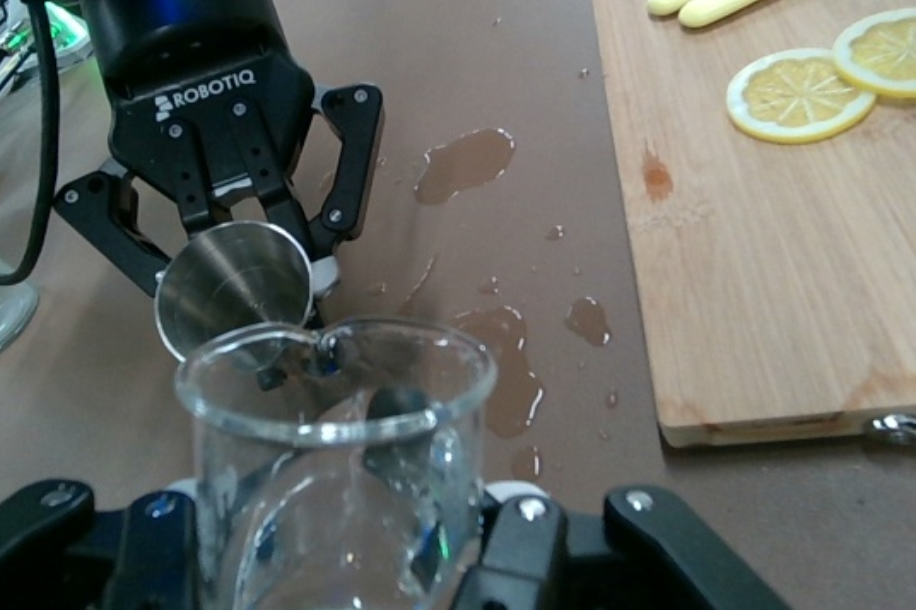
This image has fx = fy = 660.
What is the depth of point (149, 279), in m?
0.241
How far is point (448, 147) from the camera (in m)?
0.410
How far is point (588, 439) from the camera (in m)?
0.248
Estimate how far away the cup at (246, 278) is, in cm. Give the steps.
True size ≈ 4.8 cm
Edges: (154, 305), (308, 260)
Size in the image = √((308 - 154)² + (305 - 260)²) = 160 px
Distance = focal length · true size / size in the image = 660 · 4.8 / 160 = 19.8 cm
